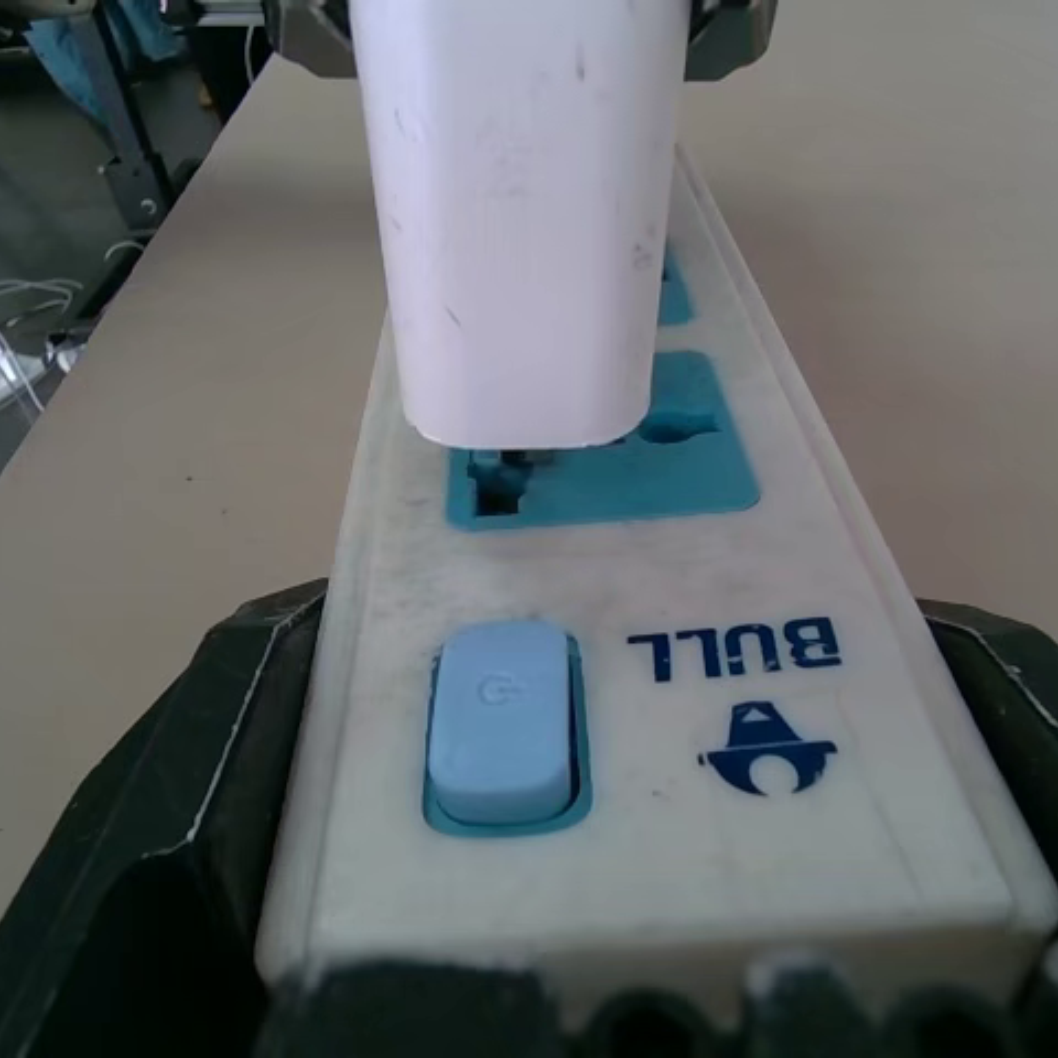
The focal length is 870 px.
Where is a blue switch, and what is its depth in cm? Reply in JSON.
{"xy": [501, 721], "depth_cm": 6.8}
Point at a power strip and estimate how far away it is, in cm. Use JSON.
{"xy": [724, 664], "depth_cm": 7.5}
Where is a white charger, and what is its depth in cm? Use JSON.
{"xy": [519, 212], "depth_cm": 6.7}
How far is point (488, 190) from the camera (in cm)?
6.6
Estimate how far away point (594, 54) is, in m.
0.062
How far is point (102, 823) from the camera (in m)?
0.060
